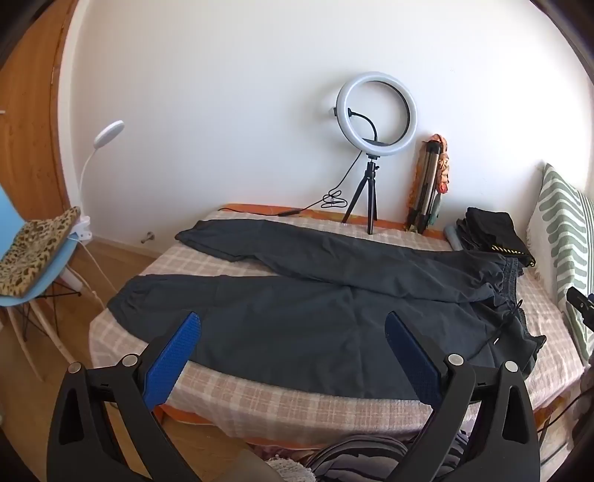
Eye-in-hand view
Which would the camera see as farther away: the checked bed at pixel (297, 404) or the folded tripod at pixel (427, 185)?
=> the folded tripod
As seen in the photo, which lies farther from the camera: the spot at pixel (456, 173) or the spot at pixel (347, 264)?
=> the spot at pixel (456, 173)
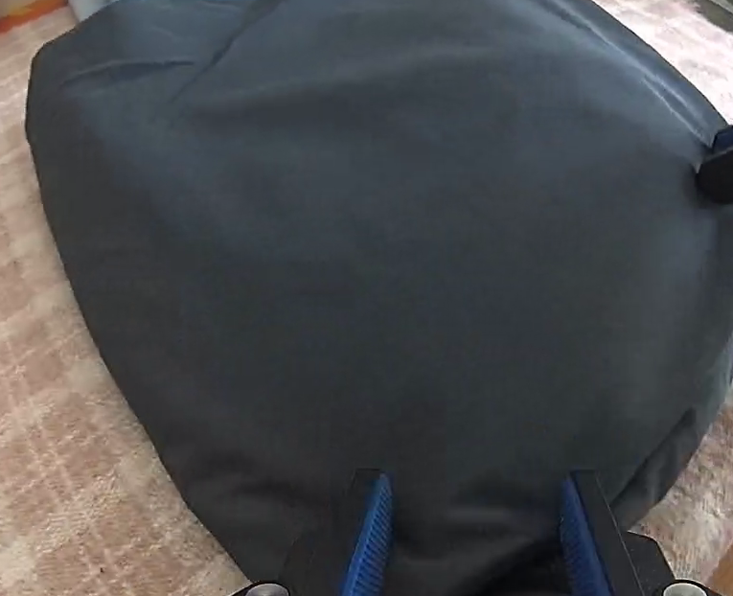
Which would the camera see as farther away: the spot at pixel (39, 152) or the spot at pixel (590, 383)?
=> the spot at pixel (39, 152)
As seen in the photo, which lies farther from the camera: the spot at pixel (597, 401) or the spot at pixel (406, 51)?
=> the spot at pixel (406, 51)
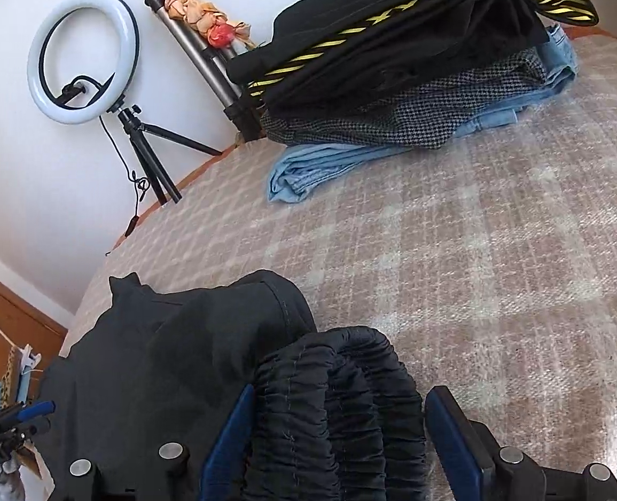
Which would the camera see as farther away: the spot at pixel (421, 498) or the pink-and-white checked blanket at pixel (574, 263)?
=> the pink-and-white checked blanket at pixel (574, 263)
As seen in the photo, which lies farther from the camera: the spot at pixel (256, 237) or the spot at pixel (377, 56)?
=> the spot at pixel (256, 237)
